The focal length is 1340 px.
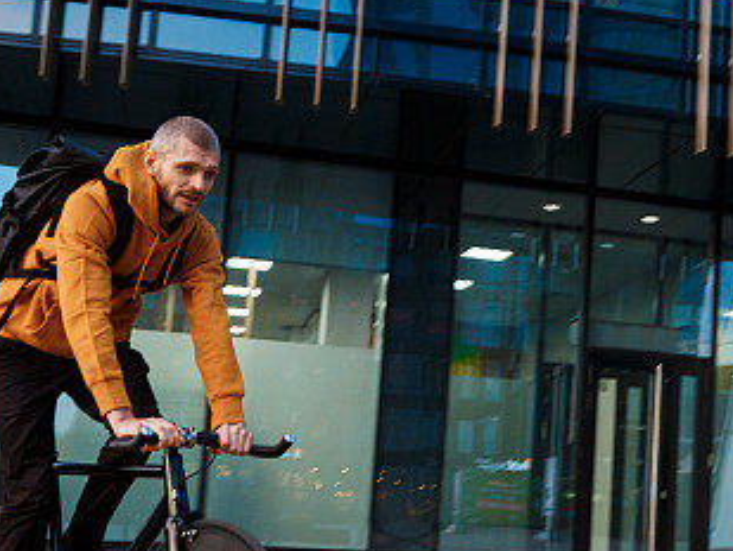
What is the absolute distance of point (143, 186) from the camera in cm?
390

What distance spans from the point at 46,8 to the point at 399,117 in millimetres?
3132

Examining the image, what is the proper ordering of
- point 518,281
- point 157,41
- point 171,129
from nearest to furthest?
point 171,129 → point 157,41 → point 518,281

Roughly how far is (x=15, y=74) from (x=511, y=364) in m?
5.22

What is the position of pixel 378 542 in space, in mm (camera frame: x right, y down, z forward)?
(120, 2529, 12798)

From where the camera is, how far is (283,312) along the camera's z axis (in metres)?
13.2

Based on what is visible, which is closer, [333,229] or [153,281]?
[153,281]

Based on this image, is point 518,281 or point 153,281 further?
point 518,281

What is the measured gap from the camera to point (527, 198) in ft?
44.8

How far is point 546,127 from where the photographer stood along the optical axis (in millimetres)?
12270

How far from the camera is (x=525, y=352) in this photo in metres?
13.3

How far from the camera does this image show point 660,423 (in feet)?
43.8

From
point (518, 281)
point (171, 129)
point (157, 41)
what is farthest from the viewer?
point (518, 281)

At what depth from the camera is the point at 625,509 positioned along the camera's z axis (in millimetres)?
13168

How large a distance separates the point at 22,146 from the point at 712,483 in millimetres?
7513

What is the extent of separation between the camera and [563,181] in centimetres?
1365

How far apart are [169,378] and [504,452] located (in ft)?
10.7

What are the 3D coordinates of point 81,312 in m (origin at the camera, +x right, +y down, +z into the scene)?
(-0.74, 0.10, 3.70)

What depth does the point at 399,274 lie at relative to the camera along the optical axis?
13.3m

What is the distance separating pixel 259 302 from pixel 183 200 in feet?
30.5

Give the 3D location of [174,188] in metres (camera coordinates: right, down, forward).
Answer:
(-0.52, -0.24, 3.87)

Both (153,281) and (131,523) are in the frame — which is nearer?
(153,281)

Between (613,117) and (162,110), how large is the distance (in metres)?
4.23
